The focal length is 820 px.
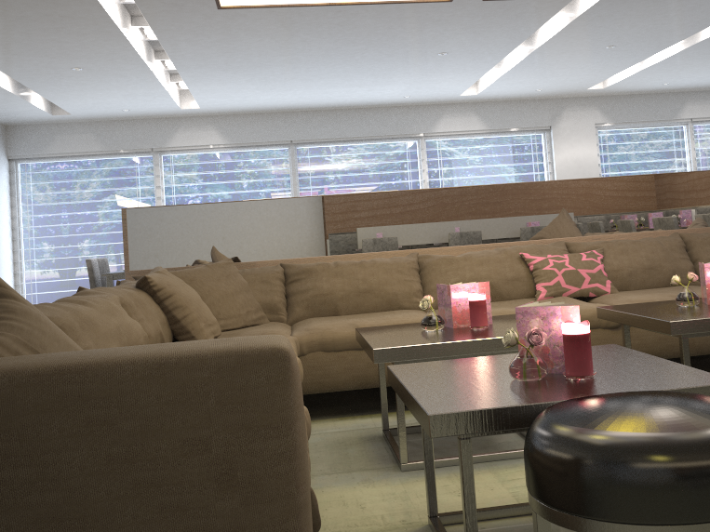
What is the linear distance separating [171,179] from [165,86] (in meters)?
2.17

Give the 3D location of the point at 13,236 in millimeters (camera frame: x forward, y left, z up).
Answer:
(10591, 4280, 381)

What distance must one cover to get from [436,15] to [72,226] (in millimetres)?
6243

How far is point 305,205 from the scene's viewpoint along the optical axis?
4359mm

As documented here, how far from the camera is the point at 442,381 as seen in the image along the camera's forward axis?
197cm

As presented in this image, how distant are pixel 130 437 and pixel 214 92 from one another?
832cm

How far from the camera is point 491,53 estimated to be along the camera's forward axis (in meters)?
7.94

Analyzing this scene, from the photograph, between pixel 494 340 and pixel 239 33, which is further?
pixel 239 33

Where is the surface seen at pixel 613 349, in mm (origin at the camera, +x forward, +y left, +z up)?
(2245, -708, -228)

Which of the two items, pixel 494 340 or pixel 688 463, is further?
pixel 494 340

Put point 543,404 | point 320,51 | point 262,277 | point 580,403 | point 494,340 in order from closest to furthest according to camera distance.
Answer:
1. point 580,403
2. point 543,404
3. point 494,340
4. point 262,277
5. point 320,51

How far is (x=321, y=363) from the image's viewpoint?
3531 millimetres

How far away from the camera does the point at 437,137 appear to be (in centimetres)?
1102

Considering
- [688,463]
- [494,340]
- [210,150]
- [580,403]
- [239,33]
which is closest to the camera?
[688,463]

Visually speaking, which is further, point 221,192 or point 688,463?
point 221,192

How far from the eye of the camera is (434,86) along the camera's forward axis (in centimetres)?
960

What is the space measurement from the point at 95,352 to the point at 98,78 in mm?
7361

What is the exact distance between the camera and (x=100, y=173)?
10.7 metres

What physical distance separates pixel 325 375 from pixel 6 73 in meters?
5.50

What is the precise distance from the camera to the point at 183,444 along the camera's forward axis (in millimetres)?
1168

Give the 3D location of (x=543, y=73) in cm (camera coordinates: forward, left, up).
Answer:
(920, -217, 220)

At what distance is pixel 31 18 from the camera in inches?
231

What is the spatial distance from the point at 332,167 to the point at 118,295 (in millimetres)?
8249
